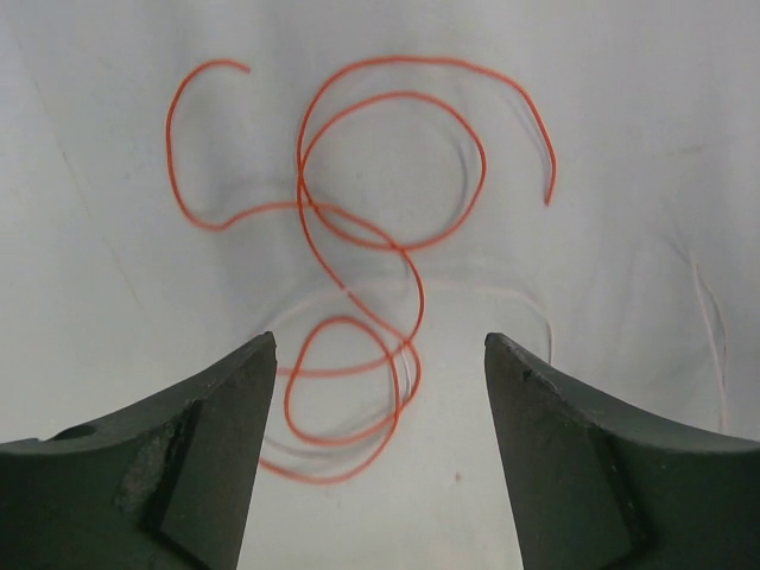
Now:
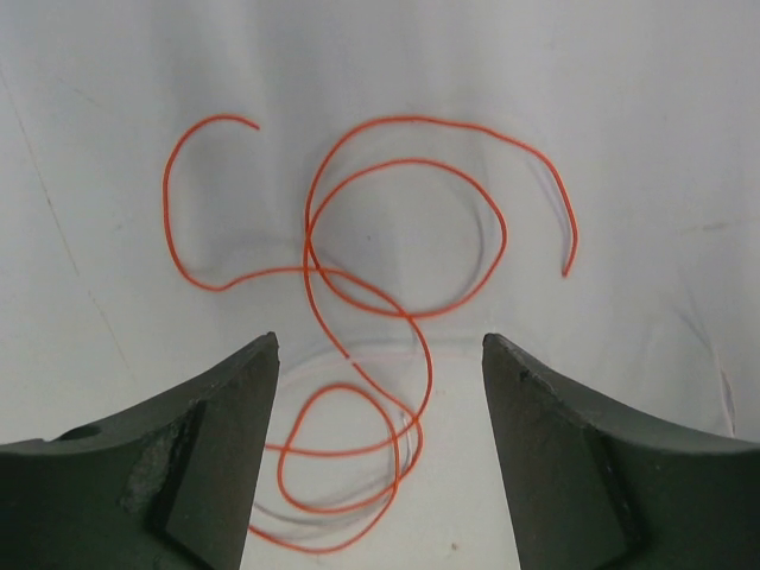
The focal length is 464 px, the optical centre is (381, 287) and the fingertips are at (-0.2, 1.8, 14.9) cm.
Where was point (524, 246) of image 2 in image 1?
[505, 175]
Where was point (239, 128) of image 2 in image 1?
[232, 73]
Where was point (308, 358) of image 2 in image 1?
[307, 292]
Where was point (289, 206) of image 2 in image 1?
[281, 146]
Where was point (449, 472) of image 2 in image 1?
[448, 401]
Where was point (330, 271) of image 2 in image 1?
[324, 207]
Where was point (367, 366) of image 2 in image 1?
[364, 297]
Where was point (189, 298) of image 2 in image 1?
[192, 238]
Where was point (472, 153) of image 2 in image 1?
[451, 88]
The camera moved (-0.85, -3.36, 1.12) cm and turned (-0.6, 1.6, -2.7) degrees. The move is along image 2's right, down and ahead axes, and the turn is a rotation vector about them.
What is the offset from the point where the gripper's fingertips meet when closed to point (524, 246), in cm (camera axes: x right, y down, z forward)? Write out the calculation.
In image 1: (505, 175)
Lens distortion: small
Without the rotation = (505, 175) rotated by (0.6, -1.6, 2.7) degrees = (497, 176)
Parallax in y = 176 − 246 = -70 px
Pixels from centre = 176 − 287 = -111 px
Depth = (focal length × move down − pixels from centre × move ahead) / parallax = (464 × (-3.36) − (-111) × 1.12) / (-70) = (-1559.04 − (-124.32)) / (-70) = -1434.72 / (-70) = 20.5 cm
Right of the camera = (x − centre x) × depth / focal length = (524 − 381) × 20.5 / 464 = 6.3 cm
Down from the camera = (y − centre y) × depth / focal length = (246 − 287) × 20.5 / 464 = -1.8 cm
Offset = (right, down, depth) − fingertips = (6.3, -1.8, 20.5) − (-0.2, 1.8, 14.9) = (6.5, -3.6, 5.6) cm
Between the fingers? no
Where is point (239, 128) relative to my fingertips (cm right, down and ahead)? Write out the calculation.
In image 1: (232, 73)
Lens distortion: small
Without the rotation = (232, 73) rotated by (0.6, -1.6, 2.7) degrees = (227, 58)
Parallax in y = 58 − 128 = -70 px
Pixels from centre = 58 − 287 = -229 px
Depth = (focal length × move down − pixels from centre × move ahead) / parallax = (464 × (-3.36) − (-229) × 1.12) / (-70) = (-1559.04 − (-256.48)) / (-70) = -1302.56 / (-70) = 18.6 cm
Right of the camera = (x − centre x) × depth / focal length = (239 − 381) × 18.6 / 464 = -5.7 cm
Down from the camera = (y − centre y) × depth / focal length = (128 − 287) × 18.6 / 464 = -6.4 cm
Offset = (right, down, depth) − fingertips = (-5.7, -6.4, 18.6) − (-0.2, 1.8, 14.9) = (-5.5, -8.2, 3.7) cm
Between the fingers? no
